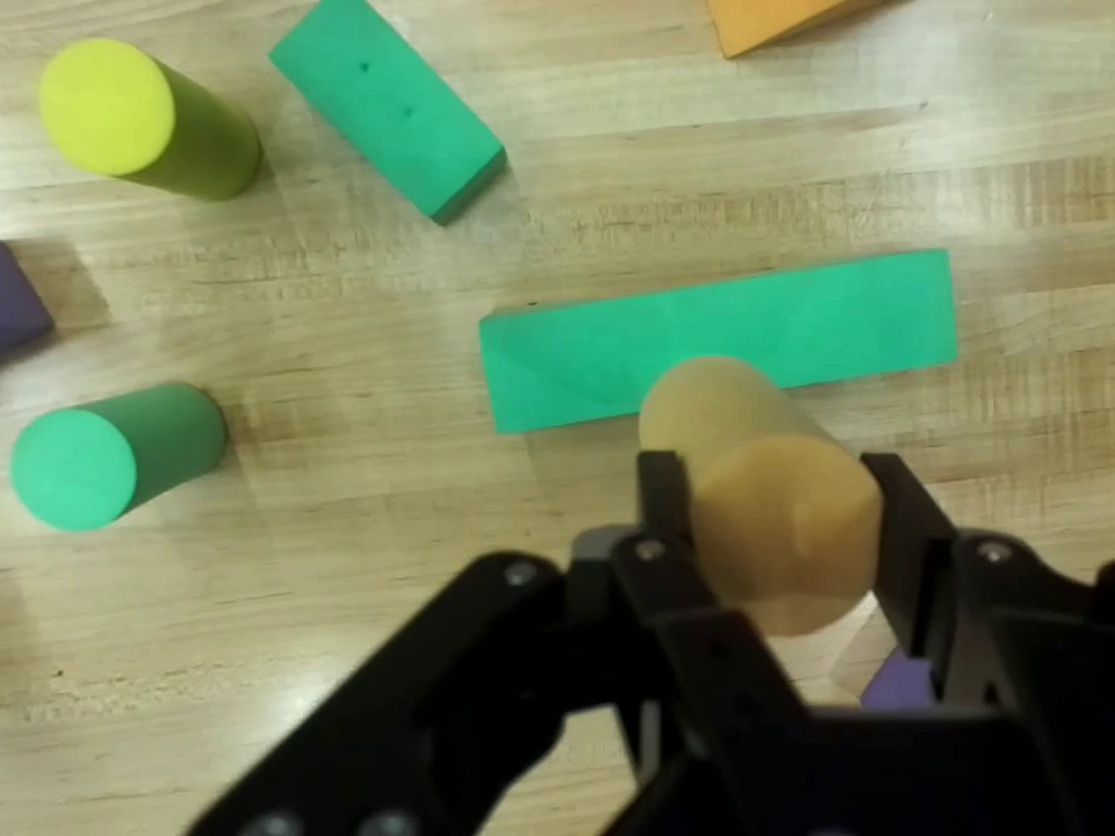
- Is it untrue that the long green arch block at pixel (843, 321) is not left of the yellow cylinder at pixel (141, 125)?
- No
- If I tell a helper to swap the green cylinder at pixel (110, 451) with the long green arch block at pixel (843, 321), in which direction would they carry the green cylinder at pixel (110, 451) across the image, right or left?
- Right
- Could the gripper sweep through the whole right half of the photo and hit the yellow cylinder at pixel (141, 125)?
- No
